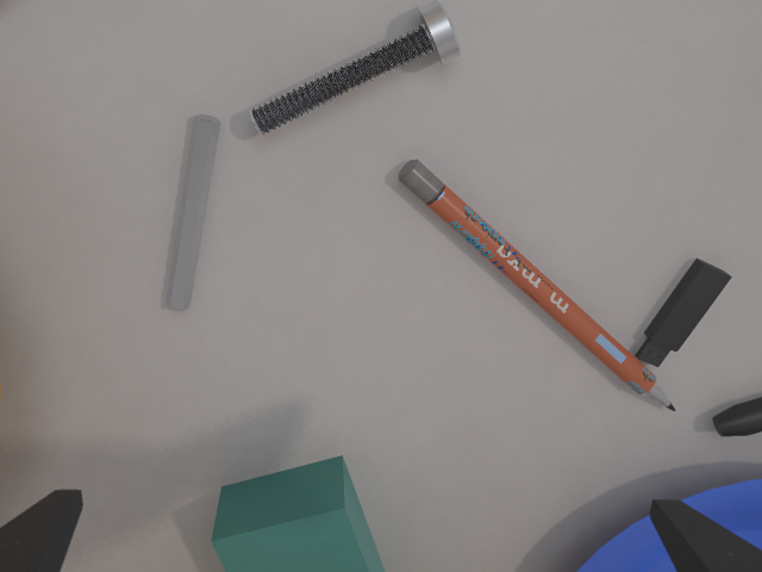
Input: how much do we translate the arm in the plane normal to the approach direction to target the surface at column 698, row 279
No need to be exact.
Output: right 10 centimetres, then up 0 centimetres
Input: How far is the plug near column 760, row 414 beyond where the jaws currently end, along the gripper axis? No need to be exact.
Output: approximately 9 centimetres
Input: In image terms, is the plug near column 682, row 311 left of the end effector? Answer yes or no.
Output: no
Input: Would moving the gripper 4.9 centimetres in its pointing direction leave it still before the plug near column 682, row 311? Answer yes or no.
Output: yes
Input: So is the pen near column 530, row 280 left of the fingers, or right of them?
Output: right
